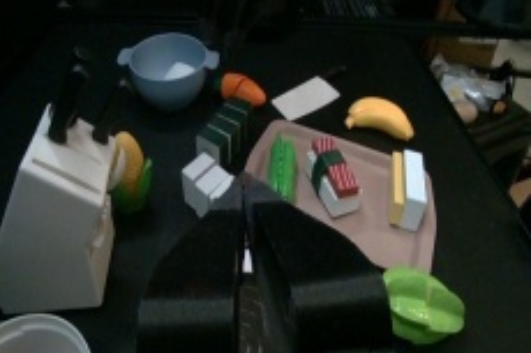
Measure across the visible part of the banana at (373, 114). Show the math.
Real size ≈ 7.8 cm
Edge pixels: (350, 109), (410, 122)
Size in pixels = √((410 − 350)² + (122 − 109)²) = 61 px
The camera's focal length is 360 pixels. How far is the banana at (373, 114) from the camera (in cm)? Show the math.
Distance from the camera = focal length × real size / size in pixels = 360 × 7.8 / 61 = 46.0 cm
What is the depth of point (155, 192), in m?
0.415
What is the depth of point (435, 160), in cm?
46.1
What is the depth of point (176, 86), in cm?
47.7
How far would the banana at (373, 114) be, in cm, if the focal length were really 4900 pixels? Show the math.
Distance from the camera = focal length × real size / size in pixels = 4900 × 7.8 / 61 = 626.6 cm
